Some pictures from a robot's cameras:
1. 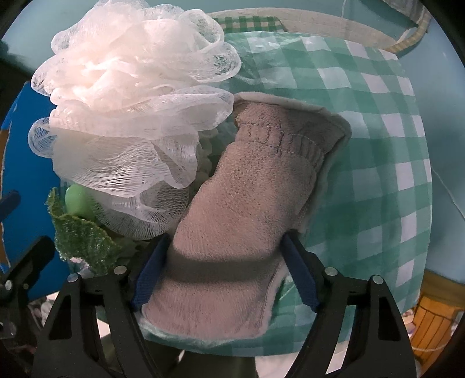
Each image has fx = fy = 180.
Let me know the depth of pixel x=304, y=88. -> Approximately 15.8cm
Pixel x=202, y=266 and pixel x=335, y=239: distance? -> Approximately 13.2cm
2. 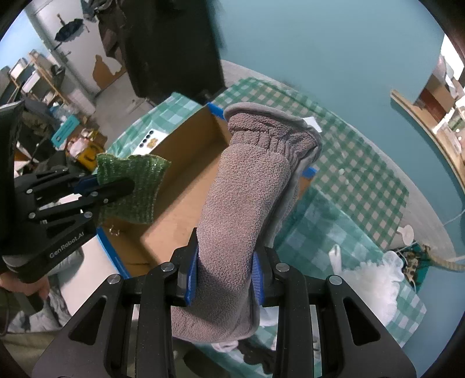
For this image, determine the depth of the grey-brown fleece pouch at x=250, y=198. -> Approximately 10.8cm
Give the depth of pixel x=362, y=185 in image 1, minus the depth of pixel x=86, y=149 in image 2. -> -105.9cm
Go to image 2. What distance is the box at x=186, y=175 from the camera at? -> Approximately 38.3cm
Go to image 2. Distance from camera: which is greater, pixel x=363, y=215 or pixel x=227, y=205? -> Pixel x=363, y=215
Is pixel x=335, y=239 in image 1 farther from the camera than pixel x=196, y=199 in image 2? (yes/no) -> No
